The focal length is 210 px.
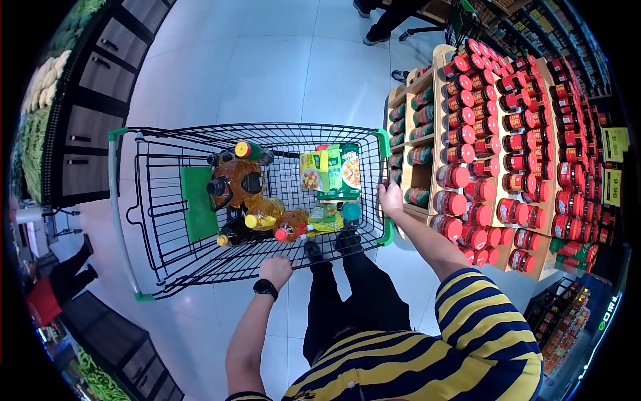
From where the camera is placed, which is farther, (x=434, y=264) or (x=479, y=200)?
(x=479, y=200)

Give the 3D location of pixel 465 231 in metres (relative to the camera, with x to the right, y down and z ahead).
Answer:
(0.512, 0.121, 0.603)

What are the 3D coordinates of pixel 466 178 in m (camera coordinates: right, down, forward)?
(0.491, -0.068, 0.575)

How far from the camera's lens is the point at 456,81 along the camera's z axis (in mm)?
547

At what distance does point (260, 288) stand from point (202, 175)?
1.499 ft

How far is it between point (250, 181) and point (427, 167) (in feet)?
2.533

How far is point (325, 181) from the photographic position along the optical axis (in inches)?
29.05

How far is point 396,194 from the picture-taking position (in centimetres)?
56.5

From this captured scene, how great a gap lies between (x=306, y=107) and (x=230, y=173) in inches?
31.97

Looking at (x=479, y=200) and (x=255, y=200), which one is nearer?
(x=479, y=200)

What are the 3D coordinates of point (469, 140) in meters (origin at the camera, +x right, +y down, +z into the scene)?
(0.493, -0.194, 0.540)

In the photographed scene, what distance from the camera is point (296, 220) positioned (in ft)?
2.304

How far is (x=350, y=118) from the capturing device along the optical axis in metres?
1.238

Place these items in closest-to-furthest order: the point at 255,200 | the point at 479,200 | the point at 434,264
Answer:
the point at 434,264
the point at 479,200
the point at 255,200

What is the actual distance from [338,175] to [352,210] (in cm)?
14.5

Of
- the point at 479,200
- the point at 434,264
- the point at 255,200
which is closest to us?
the point at 434,264

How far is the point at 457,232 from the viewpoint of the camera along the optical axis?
0.587 meters

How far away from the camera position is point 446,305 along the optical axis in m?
0.222

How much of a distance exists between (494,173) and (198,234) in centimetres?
104.5

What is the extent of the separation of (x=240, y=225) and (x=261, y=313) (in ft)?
1.235

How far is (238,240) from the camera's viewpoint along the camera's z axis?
0.696 metres

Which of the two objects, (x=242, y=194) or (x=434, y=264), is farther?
(x=242, y=194)

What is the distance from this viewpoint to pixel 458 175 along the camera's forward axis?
569 mm
